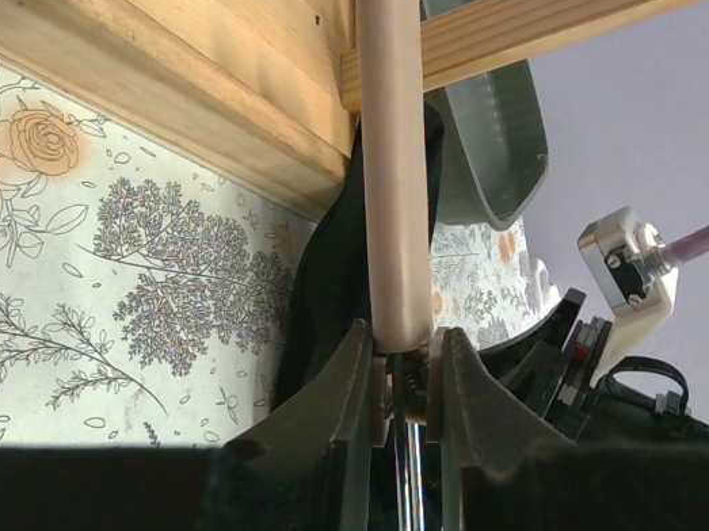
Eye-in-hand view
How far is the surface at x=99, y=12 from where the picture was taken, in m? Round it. 0.20 m
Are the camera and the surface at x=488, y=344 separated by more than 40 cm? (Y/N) Y
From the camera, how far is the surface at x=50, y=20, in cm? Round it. 21 cm
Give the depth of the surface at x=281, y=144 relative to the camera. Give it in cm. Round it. 29 cm
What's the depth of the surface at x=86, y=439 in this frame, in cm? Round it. 23 cm
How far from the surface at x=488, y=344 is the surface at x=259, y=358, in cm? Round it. 36 cm
